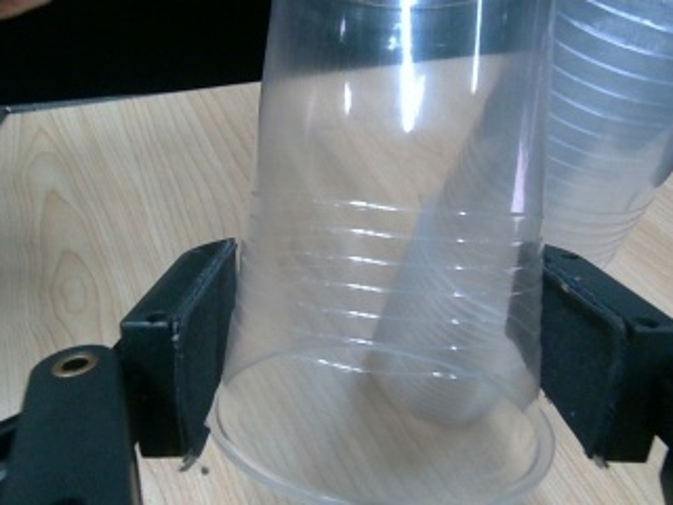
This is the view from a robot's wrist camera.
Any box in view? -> No
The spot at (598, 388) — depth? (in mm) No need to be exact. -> The spot at (598, 388) sits about 77 millimeters away.
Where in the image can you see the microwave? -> No microwave in view, so I can't say.
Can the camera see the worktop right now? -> Yes
